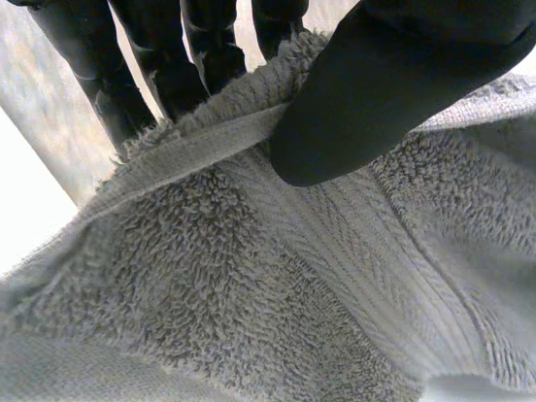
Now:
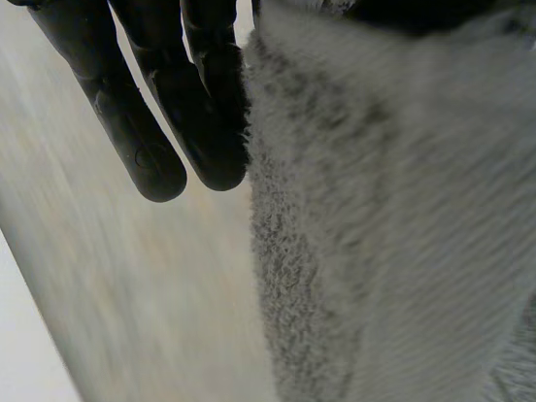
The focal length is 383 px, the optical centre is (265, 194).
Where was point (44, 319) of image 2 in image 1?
out of view
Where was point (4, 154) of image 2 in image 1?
out of view
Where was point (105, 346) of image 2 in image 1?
[37, 98]
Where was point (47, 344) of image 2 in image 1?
out of view
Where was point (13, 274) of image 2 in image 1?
out of view
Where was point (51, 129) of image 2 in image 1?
out of view
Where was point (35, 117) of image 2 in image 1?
out of view
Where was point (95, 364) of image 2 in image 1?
[31, 113]
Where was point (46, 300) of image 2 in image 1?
out of view
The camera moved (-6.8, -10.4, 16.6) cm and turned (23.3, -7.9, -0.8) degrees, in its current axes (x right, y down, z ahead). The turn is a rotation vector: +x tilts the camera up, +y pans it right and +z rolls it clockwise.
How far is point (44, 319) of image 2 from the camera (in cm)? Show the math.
Same point in image 1: out of view, so can't triangulate
Estimated depth ≈ 52.7 cm
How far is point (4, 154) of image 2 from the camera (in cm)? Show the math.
Same point in image 1: out of view, so can't triangulate
Estimated depth ≈ 54.3 cm
